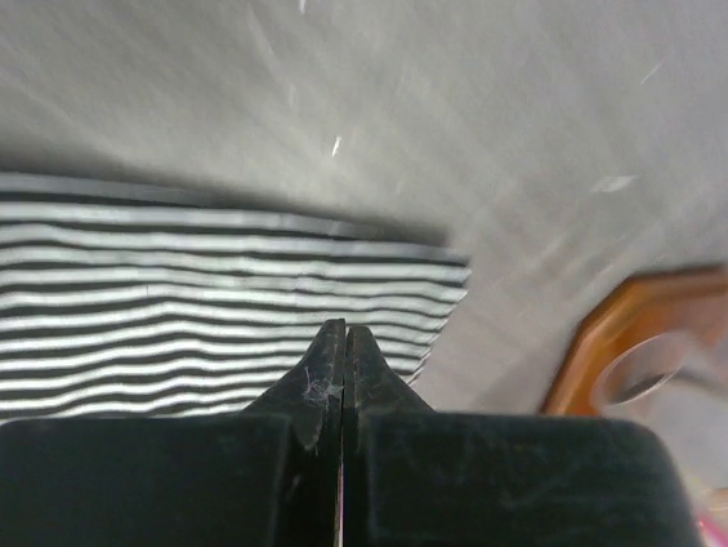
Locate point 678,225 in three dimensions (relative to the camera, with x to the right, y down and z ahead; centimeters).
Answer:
(19.4, -3.0, 31.5)

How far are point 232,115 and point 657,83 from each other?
0.672 ft

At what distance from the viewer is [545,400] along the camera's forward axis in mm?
371

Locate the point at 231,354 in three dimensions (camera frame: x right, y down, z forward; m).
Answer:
(-0.066, 0.040, 0.248)

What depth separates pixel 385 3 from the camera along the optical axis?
0.184 m

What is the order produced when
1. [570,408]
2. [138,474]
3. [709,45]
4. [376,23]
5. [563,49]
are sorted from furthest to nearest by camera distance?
[570,408], [709,45], [563,49], [376,23], [138,474]

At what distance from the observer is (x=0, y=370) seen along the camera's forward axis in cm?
21.0

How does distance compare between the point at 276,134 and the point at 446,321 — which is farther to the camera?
the point at 446,321

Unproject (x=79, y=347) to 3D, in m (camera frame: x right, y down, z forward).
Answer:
(-0.125, 0.033, 0.217)

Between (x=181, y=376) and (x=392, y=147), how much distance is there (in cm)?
14.8

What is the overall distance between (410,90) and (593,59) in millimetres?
90

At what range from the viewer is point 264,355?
0.841 feet

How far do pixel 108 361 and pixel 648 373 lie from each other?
35.3 cm

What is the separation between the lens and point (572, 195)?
27.0 centimetres

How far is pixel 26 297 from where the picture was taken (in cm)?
19.6

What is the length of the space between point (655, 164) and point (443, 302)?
0.138m

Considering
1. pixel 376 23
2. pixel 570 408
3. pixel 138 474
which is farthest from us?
pixel 570 408

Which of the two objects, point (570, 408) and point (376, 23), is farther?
point (570, 408)

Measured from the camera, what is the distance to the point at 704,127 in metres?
0.276

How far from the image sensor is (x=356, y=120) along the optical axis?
0.205m

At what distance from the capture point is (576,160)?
0.257m

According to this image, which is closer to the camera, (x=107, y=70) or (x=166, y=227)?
(x=107, y=70)

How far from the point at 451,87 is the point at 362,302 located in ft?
0.364
